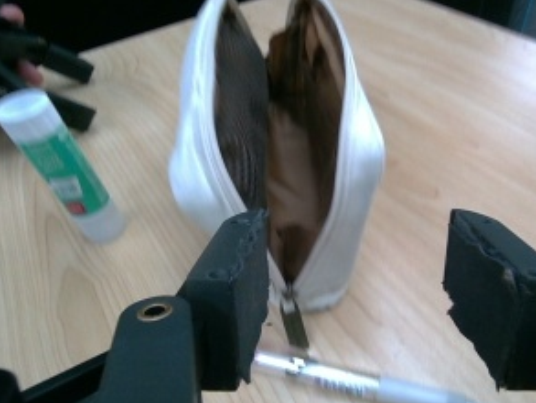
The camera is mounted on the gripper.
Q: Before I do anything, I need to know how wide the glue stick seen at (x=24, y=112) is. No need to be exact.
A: 0.02 m
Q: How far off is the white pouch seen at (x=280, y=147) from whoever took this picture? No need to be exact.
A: 0.31 m
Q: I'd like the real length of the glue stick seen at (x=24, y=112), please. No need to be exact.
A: 0.10 m
